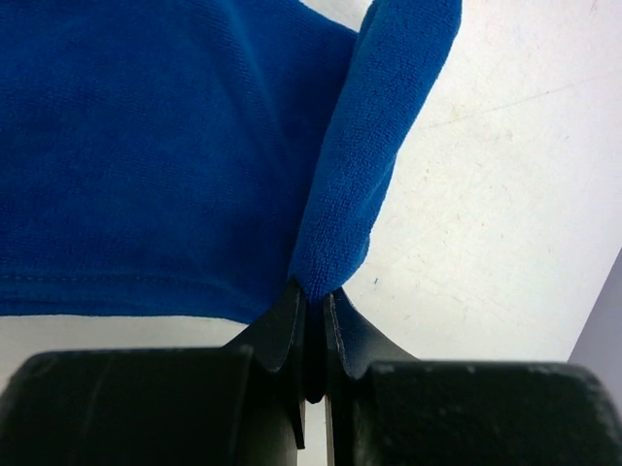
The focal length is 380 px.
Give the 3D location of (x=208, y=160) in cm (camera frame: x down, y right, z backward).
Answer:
(-3.3, -4.7, -16.3)

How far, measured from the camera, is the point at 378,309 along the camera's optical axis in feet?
0.825

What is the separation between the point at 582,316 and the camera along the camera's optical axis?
1.336 ft

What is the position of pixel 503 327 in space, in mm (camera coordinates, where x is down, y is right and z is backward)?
(78, 163, -334)

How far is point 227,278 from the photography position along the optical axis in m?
0.180

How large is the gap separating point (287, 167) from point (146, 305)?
88mm

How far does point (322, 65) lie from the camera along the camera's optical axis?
17.4 cm

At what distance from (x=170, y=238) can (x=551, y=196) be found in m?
0.307

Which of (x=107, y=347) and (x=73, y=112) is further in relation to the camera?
(x=107, y=347)

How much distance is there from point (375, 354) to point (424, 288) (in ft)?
0.666

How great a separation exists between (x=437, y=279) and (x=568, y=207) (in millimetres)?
163

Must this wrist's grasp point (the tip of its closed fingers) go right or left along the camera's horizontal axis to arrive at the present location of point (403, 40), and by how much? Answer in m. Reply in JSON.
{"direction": "right", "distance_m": 0.030}

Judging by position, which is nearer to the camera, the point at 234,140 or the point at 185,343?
the point at 234,140

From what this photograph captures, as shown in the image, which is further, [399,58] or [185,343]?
[185,343]

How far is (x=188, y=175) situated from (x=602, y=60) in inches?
13.59

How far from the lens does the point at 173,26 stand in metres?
0.143

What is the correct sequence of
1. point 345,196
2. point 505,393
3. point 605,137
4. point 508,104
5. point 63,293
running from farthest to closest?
1. point 605,137
2. point 508,104
3. point 63,293
4. point 345,196
5. point 505,393

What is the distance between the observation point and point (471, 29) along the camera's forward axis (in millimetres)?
233

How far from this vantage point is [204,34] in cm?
14.7

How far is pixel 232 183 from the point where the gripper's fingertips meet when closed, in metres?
0.060

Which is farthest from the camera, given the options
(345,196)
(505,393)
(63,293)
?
(63,293)

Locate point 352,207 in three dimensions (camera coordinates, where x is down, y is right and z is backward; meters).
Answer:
(-0.010, 0.011, -0.126)

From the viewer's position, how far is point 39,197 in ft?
0.454

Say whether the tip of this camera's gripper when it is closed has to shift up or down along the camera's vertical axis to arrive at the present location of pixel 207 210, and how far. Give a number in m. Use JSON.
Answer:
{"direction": "up", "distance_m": 0.031}

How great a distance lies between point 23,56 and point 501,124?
10.56 inches

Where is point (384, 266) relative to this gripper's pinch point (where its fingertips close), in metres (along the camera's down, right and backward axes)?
(0.000, 0.043, -0.095)

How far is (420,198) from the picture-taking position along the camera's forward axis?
24.6cm
